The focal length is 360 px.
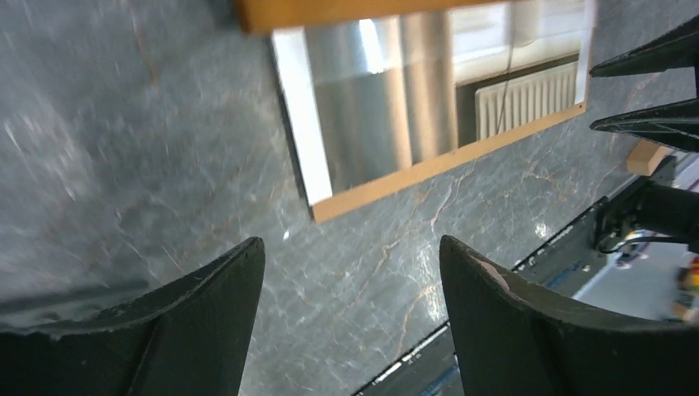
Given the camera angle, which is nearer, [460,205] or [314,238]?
[314,238]

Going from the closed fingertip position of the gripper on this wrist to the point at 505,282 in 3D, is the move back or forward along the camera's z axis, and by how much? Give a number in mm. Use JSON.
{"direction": "back", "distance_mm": 55}

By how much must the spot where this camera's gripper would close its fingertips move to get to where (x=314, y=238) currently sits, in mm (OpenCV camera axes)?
(-24, 7, 80)

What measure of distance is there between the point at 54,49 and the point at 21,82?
1.8 cm

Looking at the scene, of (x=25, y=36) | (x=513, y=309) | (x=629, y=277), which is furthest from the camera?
(x=629, y=277)

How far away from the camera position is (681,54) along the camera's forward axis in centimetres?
26.7

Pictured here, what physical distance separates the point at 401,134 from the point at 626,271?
518 mm

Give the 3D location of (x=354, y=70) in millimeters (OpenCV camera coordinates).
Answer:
(-1, -75, 207)

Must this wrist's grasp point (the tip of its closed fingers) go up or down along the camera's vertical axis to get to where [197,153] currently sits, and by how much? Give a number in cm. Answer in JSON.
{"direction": "up", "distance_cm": 4.2}

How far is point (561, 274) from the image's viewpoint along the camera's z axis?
1.409 ft

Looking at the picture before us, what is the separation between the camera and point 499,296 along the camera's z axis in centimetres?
8.6

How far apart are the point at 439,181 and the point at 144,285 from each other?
0.676 feet

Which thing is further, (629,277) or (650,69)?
(629,277)

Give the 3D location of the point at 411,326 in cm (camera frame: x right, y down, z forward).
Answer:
(4.9, 11.0, 30.7)

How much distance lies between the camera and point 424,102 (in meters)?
0.24

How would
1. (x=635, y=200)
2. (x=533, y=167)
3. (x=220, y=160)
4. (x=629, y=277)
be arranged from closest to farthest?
(x=220, y=160) → (x=533, y=167) → (x=635, y=200) → (x=629, y=277)

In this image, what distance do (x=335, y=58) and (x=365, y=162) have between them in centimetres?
6.5

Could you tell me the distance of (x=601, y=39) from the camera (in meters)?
0.34

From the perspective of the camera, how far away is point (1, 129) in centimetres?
13.8

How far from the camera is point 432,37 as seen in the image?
229 millimetres

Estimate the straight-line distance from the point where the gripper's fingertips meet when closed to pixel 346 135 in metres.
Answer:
0.09

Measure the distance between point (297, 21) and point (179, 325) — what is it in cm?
13.4

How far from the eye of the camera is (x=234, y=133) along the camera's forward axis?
0.18m

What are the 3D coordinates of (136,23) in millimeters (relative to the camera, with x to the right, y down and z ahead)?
(-94, -75, 151)

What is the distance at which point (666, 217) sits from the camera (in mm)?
440

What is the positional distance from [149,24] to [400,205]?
0.598ft

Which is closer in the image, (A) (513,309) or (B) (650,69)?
(A) (513,309)
